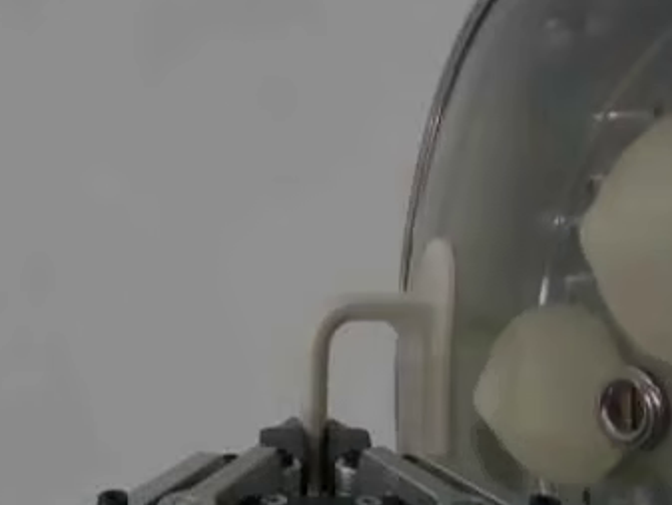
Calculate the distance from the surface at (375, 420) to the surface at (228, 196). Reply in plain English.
Best guess: 0.222 meters.
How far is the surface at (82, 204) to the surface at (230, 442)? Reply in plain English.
Straight line: 0.224 meters.
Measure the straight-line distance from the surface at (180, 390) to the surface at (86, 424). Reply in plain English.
Estimated: 0.078 meters.
